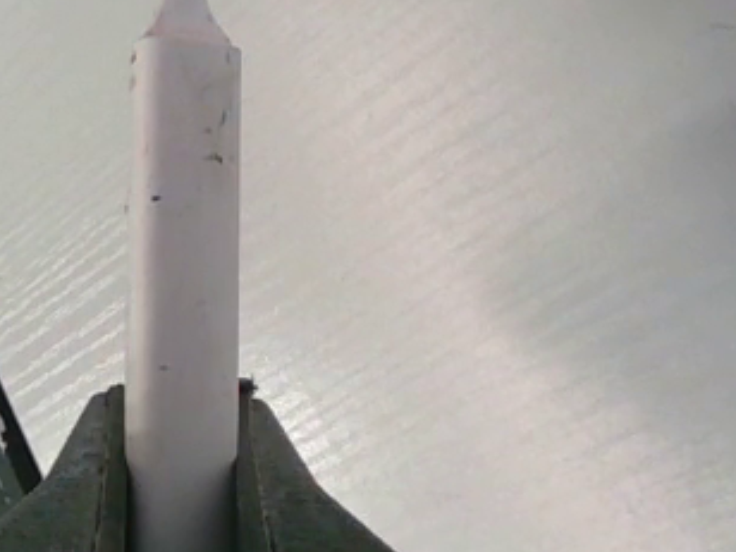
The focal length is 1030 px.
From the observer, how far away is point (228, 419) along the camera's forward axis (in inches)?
4.27

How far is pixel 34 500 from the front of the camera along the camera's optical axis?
97 millimetres

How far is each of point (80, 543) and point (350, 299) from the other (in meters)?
0.12

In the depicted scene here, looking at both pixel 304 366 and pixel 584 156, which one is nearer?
pixel 584 156

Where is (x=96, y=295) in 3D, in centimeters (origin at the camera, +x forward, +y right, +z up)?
(23.4, -6.4, -0.4)

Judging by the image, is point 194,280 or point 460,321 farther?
point 460,321

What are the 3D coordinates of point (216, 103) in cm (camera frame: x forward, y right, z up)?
(10.9, -1.6, 1.8)

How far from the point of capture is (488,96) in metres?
0.18

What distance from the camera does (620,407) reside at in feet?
0.57

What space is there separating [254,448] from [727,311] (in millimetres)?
84

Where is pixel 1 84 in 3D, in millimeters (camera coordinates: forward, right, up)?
(241, -89, 47)

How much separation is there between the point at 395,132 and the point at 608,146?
0.124ft

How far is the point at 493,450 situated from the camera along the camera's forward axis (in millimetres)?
188

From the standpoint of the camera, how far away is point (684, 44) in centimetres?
16.2

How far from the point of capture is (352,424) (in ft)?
0.66

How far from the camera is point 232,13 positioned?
0.666 feet

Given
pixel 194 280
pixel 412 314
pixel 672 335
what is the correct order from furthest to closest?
pixel 412 314 → pixel 672 335 → pixel 194 280

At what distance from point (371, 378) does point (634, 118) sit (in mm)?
67

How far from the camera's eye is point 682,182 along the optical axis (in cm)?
16.5

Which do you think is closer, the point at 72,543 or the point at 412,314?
the point at 72,543

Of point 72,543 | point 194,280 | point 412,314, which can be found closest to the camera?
point 72,543
